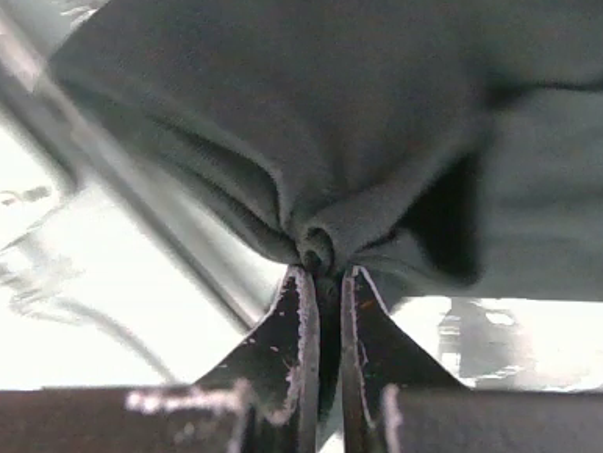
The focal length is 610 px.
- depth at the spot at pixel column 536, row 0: 0.22 m
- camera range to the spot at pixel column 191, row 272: 0.30 m
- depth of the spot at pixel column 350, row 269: 0.14 m
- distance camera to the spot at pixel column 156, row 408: 0.03 m
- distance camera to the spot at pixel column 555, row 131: 0.24 m
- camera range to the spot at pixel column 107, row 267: 0.30 m
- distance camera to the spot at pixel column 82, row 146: 0.28 m
